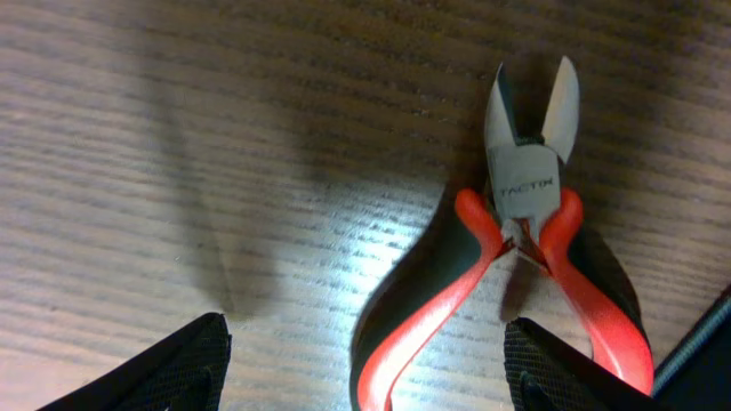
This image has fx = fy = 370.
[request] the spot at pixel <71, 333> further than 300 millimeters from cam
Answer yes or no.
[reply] no
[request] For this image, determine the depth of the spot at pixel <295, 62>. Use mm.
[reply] It's 69 millimeters away.
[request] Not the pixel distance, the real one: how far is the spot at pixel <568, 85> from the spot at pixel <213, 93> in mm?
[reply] Roughly 67 millimeters in a straight line.
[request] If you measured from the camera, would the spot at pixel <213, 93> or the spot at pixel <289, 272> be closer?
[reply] I'd say the spot at pixel <213, 93>.
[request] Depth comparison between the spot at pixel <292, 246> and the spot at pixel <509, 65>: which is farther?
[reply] The spot at pixel <292, 246> lies farther out.
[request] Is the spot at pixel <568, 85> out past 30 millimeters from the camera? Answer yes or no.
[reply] yes
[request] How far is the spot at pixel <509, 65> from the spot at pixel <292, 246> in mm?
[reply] Just about 60 millimeters.
